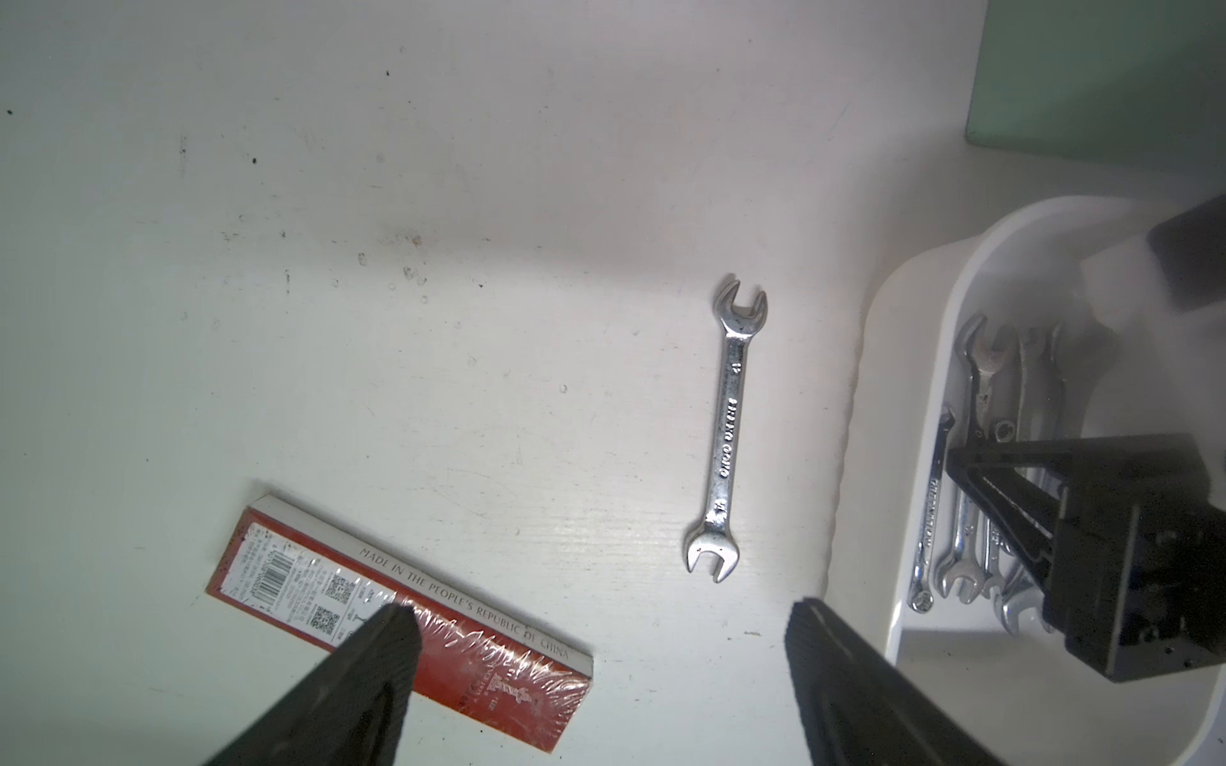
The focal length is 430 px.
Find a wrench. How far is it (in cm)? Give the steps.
Location: (709, 538)
Opposite edges: (711, 553), (739, 310)
Apparent size = sqrt((739 - 711)**2 + (553 - 310)**2) = 245 px
Actual size ~ 12.2 cm
Distance from the camera = focal length * actual size / apparent size = 430 * 12.2 / 245 = 21.4 cm
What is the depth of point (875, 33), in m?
0.208
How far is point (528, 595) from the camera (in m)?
0.236
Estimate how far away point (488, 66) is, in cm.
20.0
